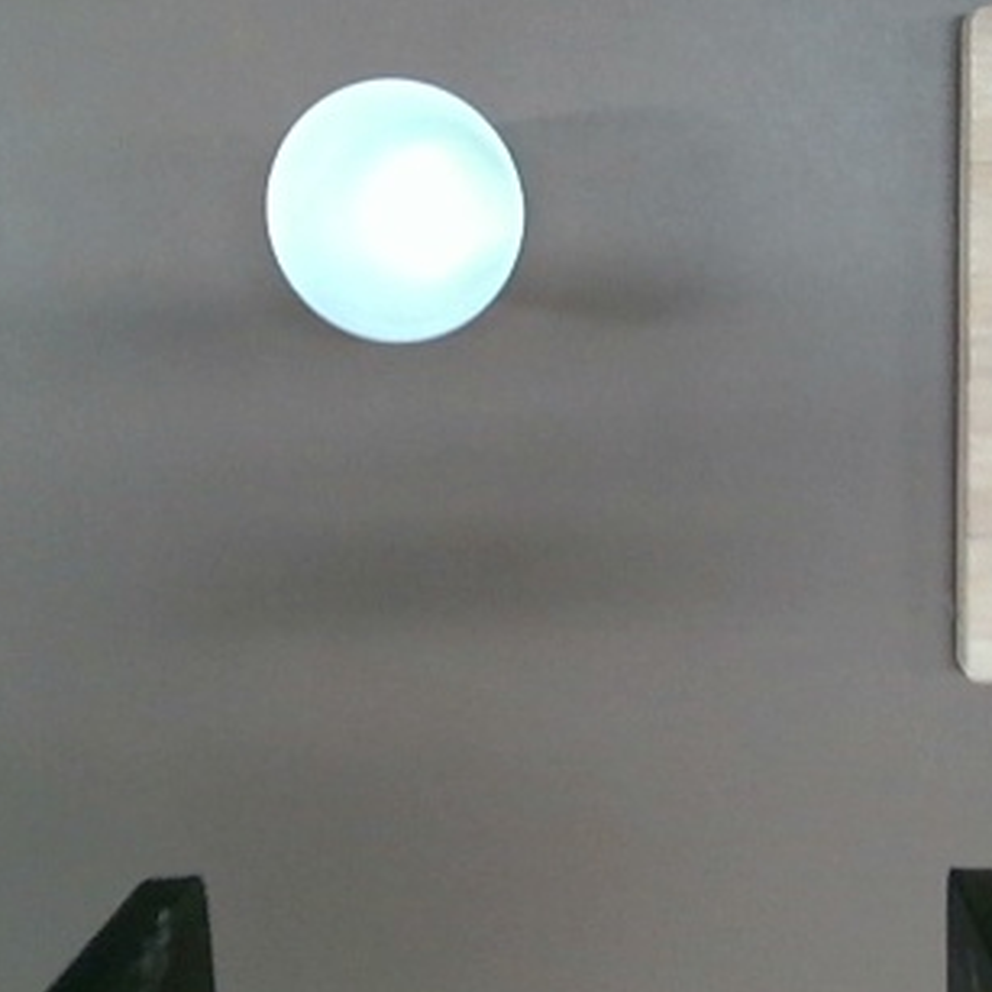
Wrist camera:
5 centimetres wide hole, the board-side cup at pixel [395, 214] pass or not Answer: No
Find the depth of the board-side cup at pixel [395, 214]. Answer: 39.0 centimetres
